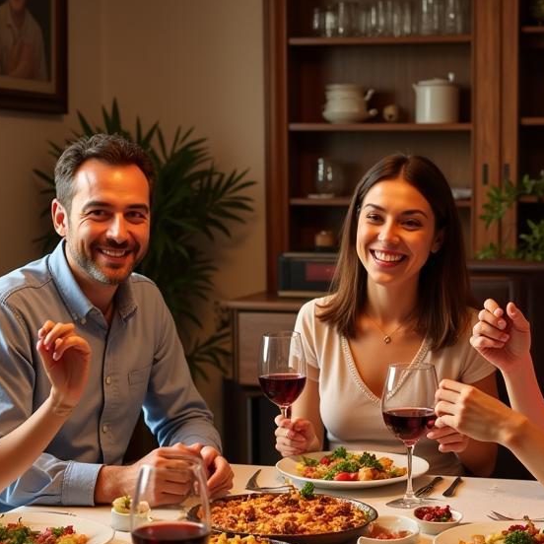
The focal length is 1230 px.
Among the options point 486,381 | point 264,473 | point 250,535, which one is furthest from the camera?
point 486,381

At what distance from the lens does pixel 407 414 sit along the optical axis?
190 cm

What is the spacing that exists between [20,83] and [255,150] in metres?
1.12

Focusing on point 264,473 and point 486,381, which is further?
point 486,381

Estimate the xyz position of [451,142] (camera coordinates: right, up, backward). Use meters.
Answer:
(0.79, 0.57, -5.41)

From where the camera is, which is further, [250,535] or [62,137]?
[62,137]

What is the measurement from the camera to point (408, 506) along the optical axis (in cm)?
204

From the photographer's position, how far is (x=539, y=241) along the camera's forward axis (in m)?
4.62

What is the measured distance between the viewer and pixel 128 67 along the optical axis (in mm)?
5680

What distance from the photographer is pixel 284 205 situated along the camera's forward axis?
5426 mm

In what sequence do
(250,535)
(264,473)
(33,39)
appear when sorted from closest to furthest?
(250,535)
(264,473)
(33,39)

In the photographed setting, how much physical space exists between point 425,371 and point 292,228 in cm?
369

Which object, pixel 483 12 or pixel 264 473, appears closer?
pixel 264 473

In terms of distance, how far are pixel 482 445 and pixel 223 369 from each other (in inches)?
115

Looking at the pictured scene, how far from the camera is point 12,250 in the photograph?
16.2 feet

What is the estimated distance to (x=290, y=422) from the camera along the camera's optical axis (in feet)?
7.92

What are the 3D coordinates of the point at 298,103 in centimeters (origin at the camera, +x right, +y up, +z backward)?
(12, 76, -559)

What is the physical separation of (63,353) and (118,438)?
714mm

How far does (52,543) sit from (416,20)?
388 cm

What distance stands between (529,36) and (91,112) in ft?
6.40

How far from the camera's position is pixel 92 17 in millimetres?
5583

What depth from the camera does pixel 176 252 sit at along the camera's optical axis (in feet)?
17.3

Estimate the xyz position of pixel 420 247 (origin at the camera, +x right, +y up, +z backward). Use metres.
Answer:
(0.34, 0.05, -2.80)
